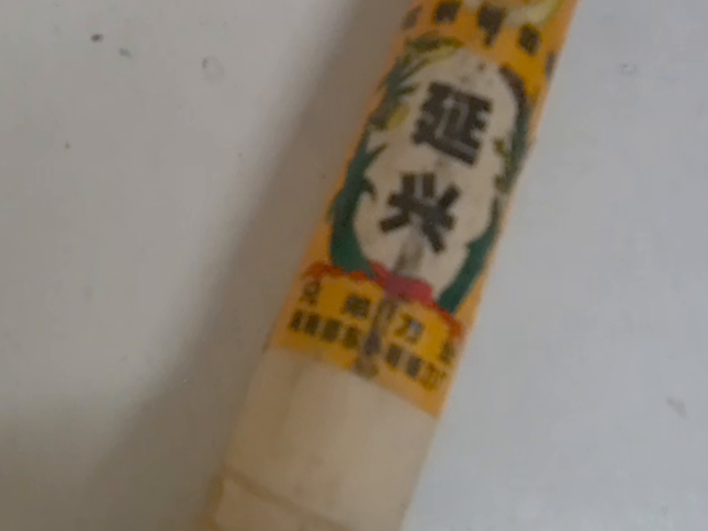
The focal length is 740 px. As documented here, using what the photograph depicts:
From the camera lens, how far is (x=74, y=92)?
97mm

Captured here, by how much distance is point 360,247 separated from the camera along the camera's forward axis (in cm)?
9.0

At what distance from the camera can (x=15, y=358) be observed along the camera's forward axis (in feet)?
0.305

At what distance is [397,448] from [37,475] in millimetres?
47

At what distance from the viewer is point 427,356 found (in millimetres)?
91

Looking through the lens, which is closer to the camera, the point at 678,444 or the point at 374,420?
the point at 374,420

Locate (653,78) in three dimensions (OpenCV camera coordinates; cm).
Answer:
(4.3, -2.6, 12.0)

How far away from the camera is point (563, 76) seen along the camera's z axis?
116mm

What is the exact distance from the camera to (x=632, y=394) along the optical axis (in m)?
0.114

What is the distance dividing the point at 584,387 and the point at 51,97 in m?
0.084

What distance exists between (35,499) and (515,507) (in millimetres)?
66

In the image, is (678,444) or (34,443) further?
(678,444)

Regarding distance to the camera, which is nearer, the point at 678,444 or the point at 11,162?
the point at 11,162

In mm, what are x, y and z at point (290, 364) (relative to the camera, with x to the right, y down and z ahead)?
(-8, 11, 88)

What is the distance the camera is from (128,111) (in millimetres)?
99

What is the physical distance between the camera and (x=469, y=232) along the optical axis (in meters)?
0.094

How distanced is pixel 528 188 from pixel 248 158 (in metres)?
0.041

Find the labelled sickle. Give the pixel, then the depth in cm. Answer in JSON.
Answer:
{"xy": [413, 176], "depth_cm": 9.2}
